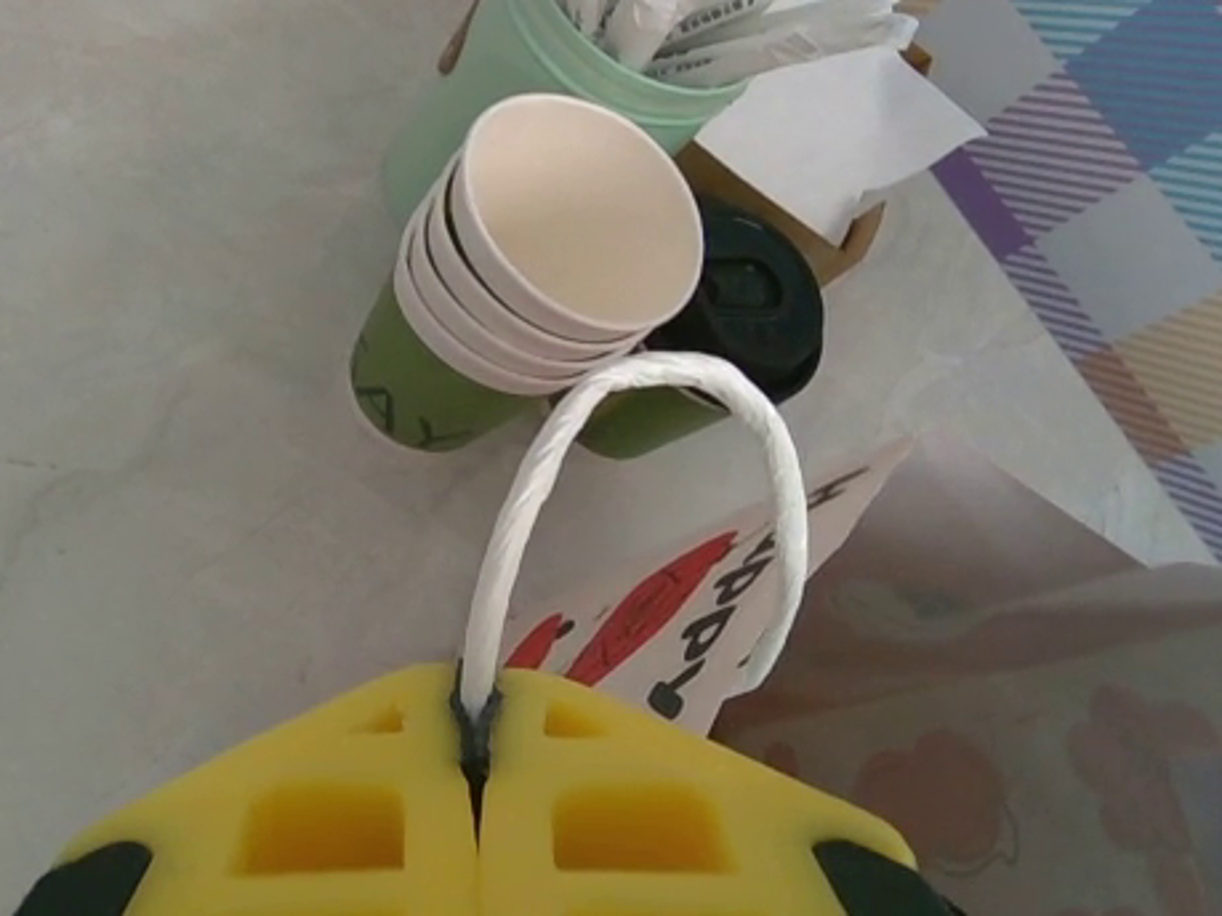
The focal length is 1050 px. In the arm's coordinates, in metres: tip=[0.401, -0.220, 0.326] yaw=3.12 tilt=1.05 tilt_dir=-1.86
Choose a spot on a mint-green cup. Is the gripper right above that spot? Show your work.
Mint-green cup: at (525, 49)
Spot straight below the gripper: (89, 891)
Offset right in the image ~ 0.094 m
Offset up in the image ~ 0.272 m
Image right, in the arm's axes = (cos(yaw), sin(yaw)) = (cos(3.12), sin(3.12)) = (-1.000, 0.022)
Image up, in the arm's axes = (-sin(yaw), cos(yaw)) = (-0.022, -1.000)
Move = offset right * image right + offset up * image up = 0.094 * (-1.000, 0.022) + 0.272 * (-0.022, -1.000) = (-0.100, -0.270) m
New position = tip + move = (0.401, -0.220) + (-0.100, -0.270) = (0.301, -0.490) m
Distance to move = sqrt((-0.100)**2 + (-0.270)**2) = 0.288 m
Lined up (within 0.02 m)? 0.288 >= 0.02, so no
